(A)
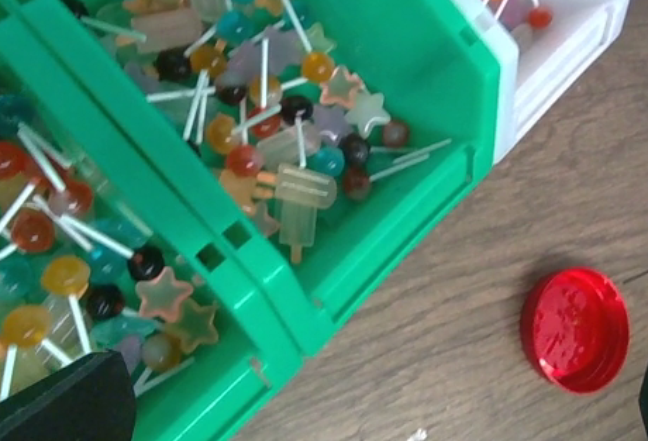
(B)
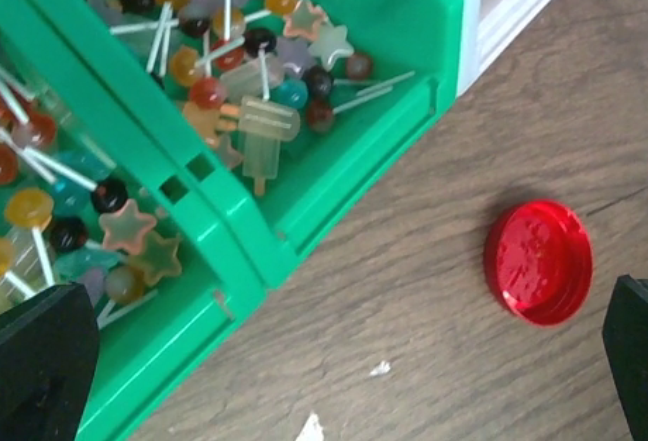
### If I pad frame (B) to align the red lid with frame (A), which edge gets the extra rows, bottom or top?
top

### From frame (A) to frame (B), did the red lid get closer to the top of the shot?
yes

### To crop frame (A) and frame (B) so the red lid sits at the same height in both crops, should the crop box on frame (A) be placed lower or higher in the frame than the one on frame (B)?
lower

